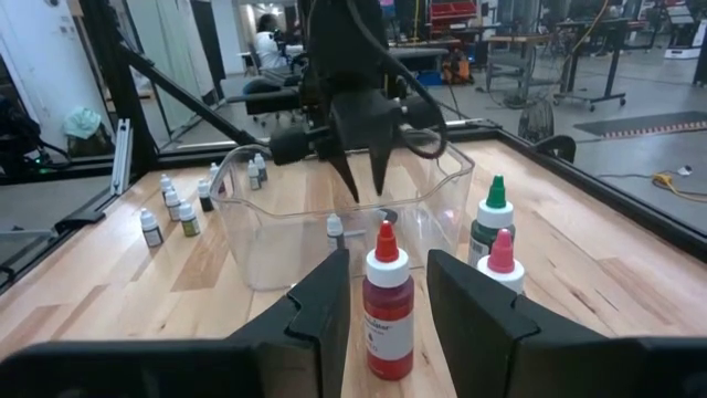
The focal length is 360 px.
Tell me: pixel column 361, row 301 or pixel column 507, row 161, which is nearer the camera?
pixel column 361, row 301
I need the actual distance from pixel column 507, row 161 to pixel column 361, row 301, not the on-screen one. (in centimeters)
43
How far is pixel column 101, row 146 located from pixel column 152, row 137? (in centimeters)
306
